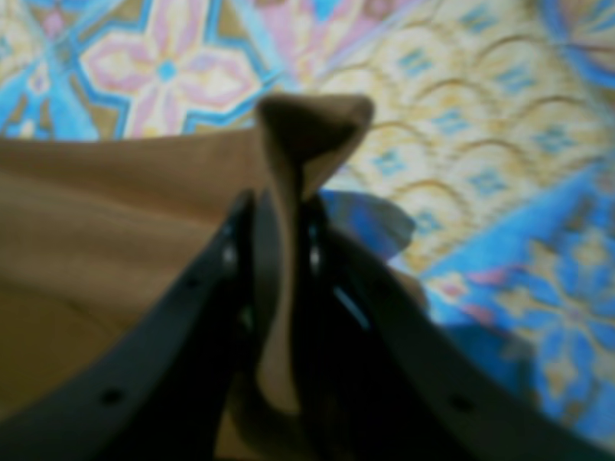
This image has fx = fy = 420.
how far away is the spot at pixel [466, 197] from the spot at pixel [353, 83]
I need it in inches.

Approx. 2.6in.

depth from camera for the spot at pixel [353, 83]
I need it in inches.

Approx. 6.9in.

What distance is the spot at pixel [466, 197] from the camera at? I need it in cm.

Approx. 17.0cm.

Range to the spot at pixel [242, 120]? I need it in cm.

Approx. 17.8cm.

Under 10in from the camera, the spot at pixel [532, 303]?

Yes.

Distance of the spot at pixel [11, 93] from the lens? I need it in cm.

Approx. 18.8cm.

